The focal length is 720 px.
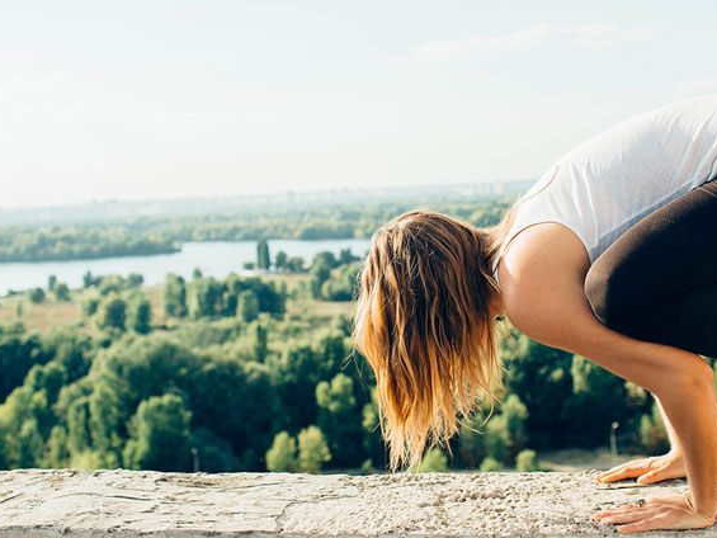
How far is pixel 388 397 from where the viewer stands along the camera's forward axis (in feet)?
4.94

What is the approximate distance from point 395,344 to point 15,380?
24.9m

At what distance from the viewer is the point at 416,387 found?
1.47 metres

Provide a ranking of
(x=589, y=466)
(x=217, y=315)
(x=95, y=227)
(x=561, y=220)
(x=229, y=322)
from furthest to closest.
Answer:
1. (x=95, y=227)
2. (x=217, y=315)
3. (x=229, y=322)
4. (x=589, y=466)
5. (x=561, y=220)

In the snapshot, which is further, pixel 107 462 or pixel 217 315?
pixel 217 315

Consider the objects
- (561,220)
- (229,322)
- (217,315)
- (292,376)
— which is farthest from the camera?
(217,315)

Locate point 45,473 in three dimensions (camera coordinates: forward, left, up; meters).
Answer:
(1.72, 0.73, -0.48)

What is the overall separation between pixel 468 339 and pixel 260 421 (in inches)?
686

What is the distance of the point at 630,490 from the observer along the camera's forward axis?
148 centimetres

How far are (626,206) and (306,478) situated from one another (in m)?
0.93

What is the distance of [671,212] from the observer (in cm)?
122

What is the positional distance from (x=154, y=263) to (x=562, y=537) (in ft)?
180

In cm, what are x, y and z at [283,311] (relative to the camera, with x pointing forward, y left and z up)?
(3403, 348, -199)

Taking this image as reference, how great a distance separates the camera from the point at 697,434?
1243 mm

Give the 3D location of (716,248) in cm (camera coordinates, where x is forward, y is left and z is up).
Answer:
(119, -61, 4)

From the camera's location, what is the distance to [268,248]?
49.0 meters

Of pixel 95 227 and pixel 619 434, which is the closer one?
pixel 619 434

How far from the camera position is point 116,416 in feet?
61.3

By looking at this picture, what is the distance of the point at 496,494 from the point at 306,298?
119 ft

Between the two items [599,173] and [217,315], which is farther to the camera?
[217,315]

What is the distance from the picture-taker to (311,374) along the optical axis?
19.3m

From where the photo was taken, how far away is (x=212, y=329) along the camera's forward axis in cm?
2678

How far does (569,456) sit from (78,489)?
55.5ft
